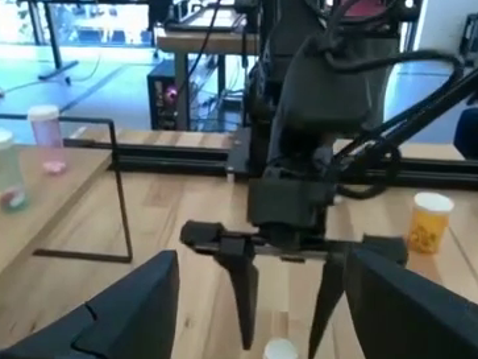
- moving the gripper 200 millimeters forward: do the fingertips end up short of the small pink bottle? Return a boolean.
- True
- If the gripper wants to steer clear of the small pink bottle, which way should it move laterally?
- Right.
